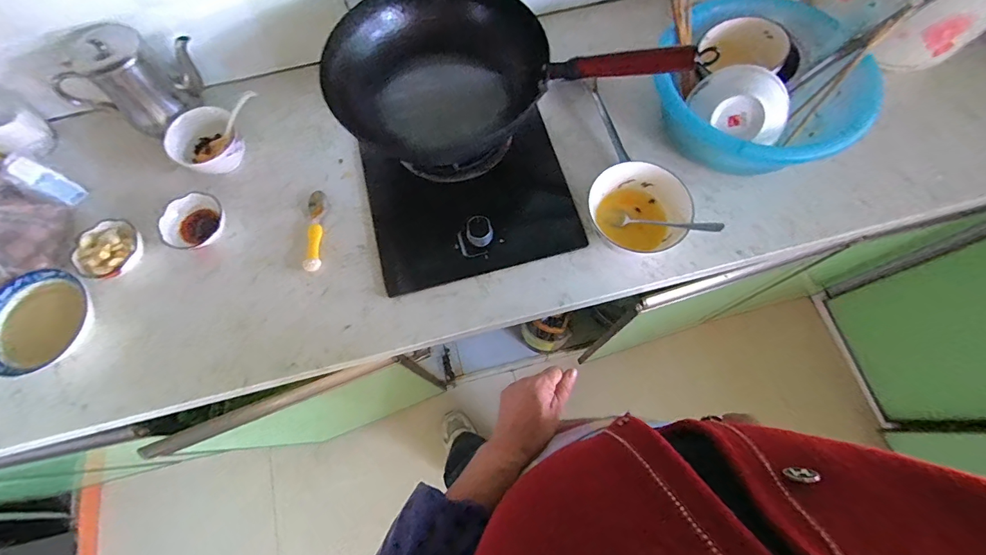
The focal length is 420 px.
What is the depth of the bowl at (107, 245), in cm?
64.7
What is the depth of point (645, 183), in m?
0.59
